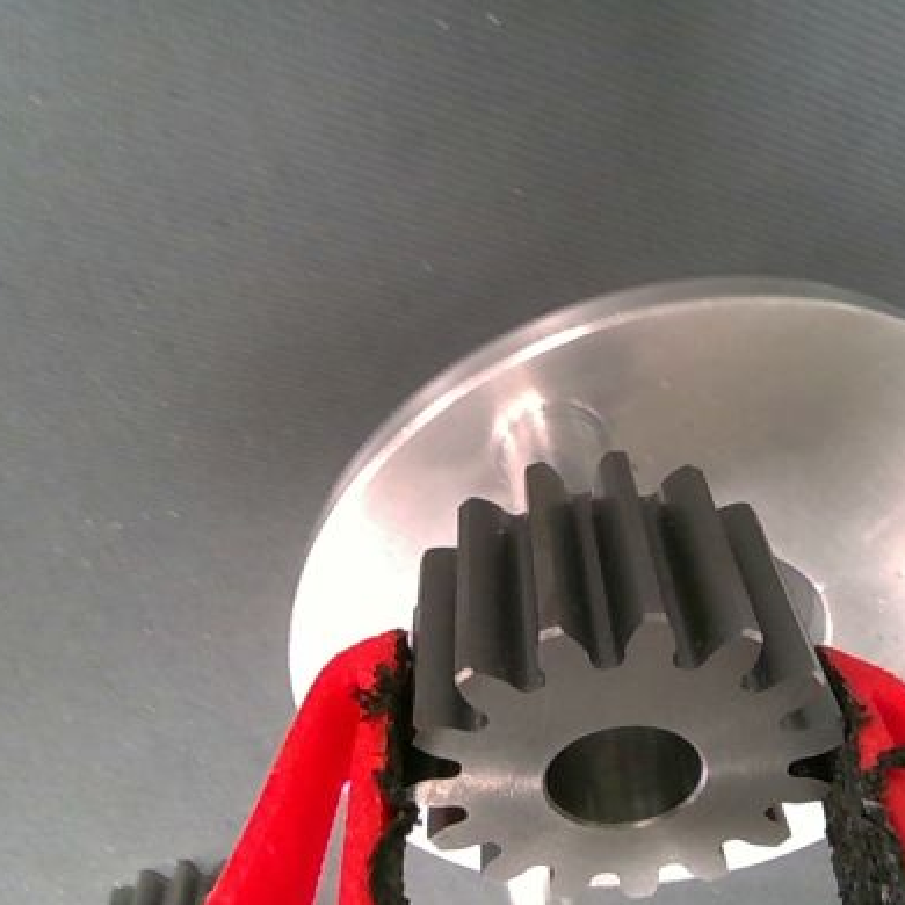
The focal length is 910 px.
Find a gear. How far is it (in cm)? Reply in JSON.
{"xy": [625, 699], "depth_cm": 8.0}
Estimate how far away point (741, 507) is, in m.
0.097
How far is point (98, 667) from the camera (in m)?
0.152
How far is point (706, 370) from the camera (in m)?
0.128
